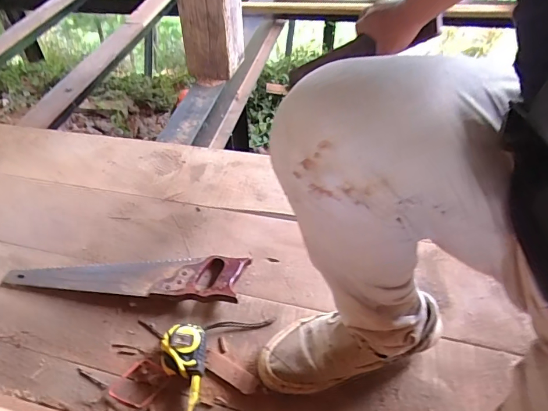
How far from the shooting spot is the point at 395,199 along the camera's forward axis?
1.179 feet

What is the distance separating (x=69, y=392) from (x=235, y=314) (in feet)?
0.960

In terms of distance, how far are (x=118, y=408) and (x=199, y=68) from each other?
108.1 centimetres

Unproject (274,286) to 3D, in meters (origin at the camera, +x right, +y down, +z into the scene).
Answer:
(-0.001, 0.149, 0.755)

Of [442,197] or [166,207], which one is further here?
[166,207]

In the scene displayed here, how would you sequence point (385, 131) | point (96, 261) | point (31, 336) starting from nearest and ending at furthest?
point (385, 131)
point (31, 336)
point (96, 261)

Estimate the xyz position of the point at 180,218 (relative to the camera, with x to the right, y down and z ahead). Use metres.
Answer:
(-0.201, 0.027, 0.849)

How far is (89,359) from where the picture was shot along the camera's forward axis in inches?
25.53

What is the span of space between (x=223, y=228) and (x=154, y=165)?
279 mm

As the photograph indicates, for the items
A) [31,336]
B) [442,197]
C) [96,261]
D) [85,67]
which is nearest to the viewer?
[442,197]

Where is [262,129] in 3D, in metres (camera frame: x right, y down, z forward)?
(-0.082, -0.494, 2.658)

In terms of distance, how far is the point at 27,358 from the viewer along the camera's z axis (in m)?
0.646

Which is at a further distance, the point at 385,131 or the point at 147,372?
the point at 147,372

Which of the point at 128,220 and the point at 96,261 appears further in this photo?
the point at 128,220

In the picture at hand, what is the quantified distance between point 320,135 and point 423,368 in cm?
49.2

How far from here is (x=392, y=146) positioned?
335 millimetres

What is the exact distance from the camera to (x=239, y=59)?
4.261 feet

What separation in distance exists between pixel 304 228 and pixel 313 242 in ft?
0.077

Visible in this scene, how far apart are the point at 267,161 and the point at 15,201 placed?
0.605 meters

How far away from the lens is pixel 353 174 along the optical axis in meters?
0.339

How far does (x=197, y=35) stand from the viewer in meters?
1.238

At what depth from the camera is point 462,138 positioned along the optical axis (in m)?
0.354

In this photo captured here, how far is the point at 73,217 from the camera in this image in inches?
33.65
